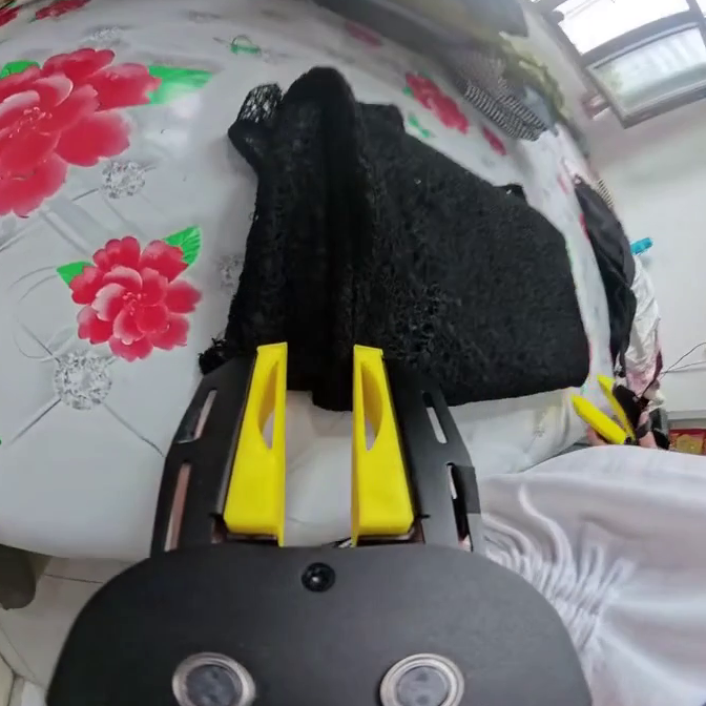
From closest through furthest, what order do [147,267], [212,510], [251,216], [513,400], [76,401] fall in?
[212,510], [76,401], [147,267], [251,216], [513,400]

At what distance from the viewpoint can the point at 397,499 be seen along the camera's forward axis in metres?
0.068

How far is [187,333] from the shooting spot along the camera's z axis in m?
0.155

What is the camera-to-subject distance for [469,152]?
0.390 meters

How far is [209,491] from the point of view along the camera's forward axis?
6.3 centimetres

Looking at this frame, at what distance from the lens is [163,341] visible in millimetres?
147

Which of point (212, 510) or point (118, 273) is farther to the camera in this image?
point (118, 273)

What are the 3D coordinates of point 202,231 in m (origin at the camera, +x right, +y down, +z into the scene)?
(-0.098, -0.080, 0.168)

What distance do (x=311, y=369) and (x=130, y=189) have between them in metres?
0.173

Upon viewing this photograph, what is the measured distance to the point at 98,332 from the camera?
0.415 ft

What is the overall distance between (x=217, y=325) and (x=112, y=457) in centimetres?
9.8

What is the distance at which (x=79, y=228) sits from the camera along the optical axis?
0.406 ft

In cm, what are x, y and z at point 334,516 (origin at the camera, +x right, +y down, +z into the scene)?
(-1.1, 11.4, 18.9)

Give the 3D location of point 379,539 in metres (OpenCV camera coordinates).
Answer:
(0.007, 0.044, 0.063)

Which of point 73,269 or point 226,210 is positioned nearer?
point 73,269

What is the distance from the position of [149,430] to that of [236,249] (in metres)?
0.125

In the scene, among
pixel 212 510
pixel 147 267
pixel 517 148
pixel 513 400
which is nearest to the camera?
pixel 212 510

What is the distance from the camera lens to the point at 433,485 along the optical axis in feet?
0.236

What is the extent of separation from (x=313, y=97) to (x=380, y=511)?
0.920ft

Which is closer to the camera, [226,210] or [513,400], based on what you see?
[226,210]

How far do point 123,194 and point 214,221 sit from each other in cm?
6.8

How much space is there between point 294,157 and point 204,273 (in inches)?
4.15

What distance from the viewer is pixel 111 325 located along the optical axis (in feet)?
0.431
